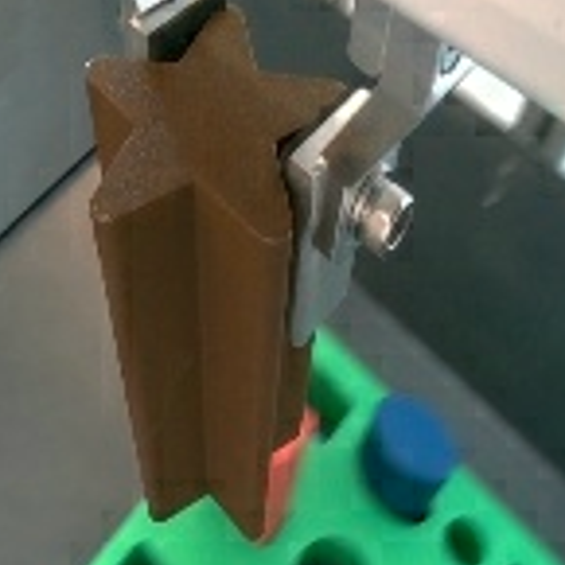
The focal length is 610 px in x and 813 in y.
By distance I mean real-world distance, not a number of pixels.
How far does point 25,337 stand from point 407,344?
0.318 m

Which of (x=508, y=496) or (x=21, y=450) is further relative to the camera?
(x=508, y=496)

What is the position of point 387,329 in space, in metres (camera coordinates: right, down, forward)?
(0.088, 0.030, 0.526)

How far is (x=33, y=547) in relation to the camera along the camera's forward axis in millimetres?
408

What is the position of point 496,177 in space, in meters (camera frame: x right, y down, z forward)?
(0.145, -0.053, 0.440)

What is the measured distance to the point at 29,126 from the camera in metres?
0.535

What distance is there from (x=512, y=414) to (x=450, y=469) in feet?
0.489

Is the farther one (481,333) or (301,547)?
(481,333)

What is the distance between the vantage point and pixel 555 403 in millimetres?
465

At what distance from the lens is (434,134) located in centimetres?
45.8

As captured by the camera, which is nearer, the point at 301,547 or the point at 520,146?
the point at 301,547

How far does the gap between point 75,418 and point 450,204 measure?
1.009 ft

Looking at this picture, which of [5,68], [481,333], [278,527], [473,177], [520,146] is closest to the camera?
[278,527]

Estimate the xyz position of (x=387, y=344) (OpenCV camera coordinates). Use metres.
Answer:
(0.087, 0.040, 0.519)

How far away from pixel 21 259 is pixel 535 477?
1.454 ft

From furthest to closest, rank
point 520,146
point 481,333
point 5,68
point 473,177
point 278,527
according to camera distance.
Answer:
point 5,68
point 481,333
point 473,177
point 520,146
point 278,527

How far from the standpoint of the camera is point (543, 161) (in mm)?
417

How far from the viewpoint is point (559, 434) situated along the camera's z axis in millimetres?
471

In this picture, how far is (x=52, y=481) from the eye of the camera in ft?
1.414

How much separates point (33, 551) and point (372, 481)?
240 mm

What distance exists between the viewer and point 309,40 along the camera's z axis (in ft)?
1.616

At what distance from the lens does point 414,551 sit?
39.1 cm

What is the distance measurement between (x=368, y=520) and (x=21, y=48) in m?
0.420
